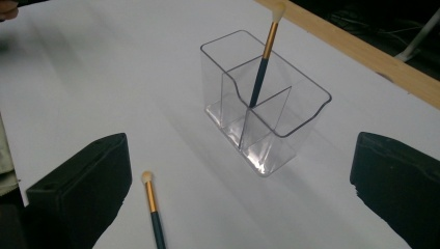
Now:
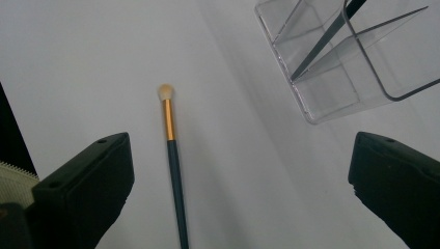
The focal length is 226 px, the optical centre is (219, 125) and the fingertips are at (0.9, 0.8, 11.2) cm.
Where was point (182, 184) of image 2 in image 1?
out of view
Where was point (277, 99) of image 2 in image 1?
[233, 165]
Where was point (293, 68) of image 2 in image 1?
[238, 141]
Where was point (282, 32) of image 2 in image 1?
[223, 119]
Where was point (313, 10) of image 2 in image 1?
[236, 100]
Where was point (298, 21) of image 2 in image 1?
[230, 110]
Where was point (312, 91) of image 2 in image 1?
[257, 154]
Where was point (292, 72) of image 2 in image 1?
[238, 143]
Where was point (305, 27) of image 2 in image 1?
[239, 113]
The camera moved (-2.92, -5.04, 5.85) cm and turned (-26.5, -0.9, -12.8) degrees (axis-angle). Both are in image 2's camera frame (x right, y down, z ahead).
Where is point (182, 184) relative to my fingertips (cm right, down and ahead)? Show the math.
Same point in image 1: out of view, so can't triangulate
Depth ≈ 18.5 cm
Right of the camera = (x - centre x) * depth / focal length = (182 - 219) * 18.5 / 226 = -3.0 cm
Down from the camera = (y - centre y) * depth / focal length = (184 - 125) * 18.5 / 226 = 4.8 cm
From the fingertips = (right, down, depth) - fingertips = (-3.0, 4.8, 18.5) - (0.9, 0.8, 11.2) = (-3.9, 4.0, 7.3) cm
Between the fingers? no
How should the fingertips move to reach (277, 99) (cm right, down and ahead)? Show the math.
Same point in image 1: (233, 165)
Lens distortion: small
Without the rotation = (233, 165) rotated by (26.5, 0.9, 12.8) degrees = (240, 62)
Parallax in x = 240 - 277 = -37 px
Pixels from centre = 240 - 219 = 21 px
Depth = (focal length * move right - pixels from centre * move ahead) / parallax = (226 * (-2.92) - 21 * 5.85) / (-37) = (-659.92 - 122.85) / (-37) = -782.77 / (-37) = 21.2 cm
Right of the camera = (x - centre x) * depth / focal length = (277 - 219) * 21.2 / 226 = 5.4 cm
Down from the camera = (y - centre y) * depth / focal length = (99 - 125) * 21.2 / 226 = -2.4 cm
From the fingertips = (right, down, depth) - fingertips = (5.4, -2.4, 21.2) - (0.9, 0.8, 11.2) = (4.5, -3.2, 10.0) cm
Between the fingers? no
